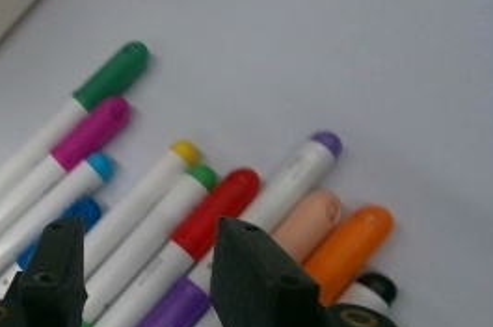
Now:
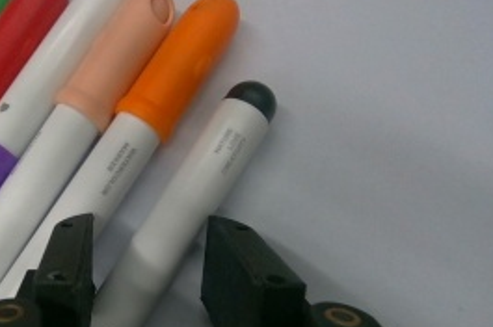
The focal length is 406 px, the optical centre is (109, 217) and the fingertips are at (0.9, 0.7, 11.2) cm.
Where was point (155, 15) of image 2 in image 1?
[326, 216]
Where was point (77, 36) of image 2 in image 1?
[265, 220]
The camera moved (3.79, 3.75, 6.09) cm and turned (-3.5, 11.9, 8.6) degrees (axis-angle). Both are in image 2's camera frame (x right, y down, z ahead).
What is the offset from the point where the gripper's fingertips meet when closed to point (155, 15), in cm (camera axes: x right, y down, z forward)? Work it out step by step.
Same point in image 1: (326, 216)
Lens distortion: small
Without the rotation = (326, 216) rotated by (3.5, -11.9, -8.6) degrees = (224, 168)
Shift in y = 168 − 15 = 153 px
Pixels from centre = 168 − 217 = -49 px
Depth = (focal length × move down − pixels from centre × move ahead) / shift = (406 × 3.75 − (-49) × 6.09) / 153 = (1522.5 − (-298.41)) / 153 = 1820.91 / 153 = 11.9 cm
Right of the camera = (x − centre x) × depth / focal length = (155 − 109) × 11.9 / 406 = 1.3 cm
Down from the camera = (y − centre y) × depth / focal length = (15 − 217) × 11.9 / 406 = -5.9 cm
Offset = (right, down, depth) − fingertips = (1.3, -5.9, 11.9) − (0.9, 0.7, 11.2) = (0.4, -6.6, 0.7) cm
Would closing now pinch that exact spot? no
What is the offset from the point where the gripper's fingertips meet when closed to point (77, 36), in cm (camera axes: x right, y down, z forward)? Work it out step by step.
Same point in image 1: (265, 220)
Lens distortion: small
Without the rotation = (265, 220) rotated by (3.5, -11.9, -8.6) degrees = (172, 180)
Shift in y = 180 − 36 = 144 px
Pixels from centre = 180 − 217 = -37 px
Depth = (focal length × move down − pixels from centre × move ahead) / shift = (406 × 3.75 − (-37) × 6.09) / 144 = (1522.5 − (-225.33)) / 144 = 1747.83 / 144 = 12.1 cm
Right of the camera = (x − centre x) × depth / focal length = (77 − 109) × 12.1 / 406 = -1.0 cm
Down from the camera = (y − centre y) × depth / focal length = (36 − 217) × 12.1 / 406 = -5.4 cm
Offset = (right, down, depth) − fingertips = (-1.0, -5.4, 12.1) − (0.9, 0.7, 11.2) = (-1.9, -6.1, 0.9) cm
Would closing now pinch that exact spot? no
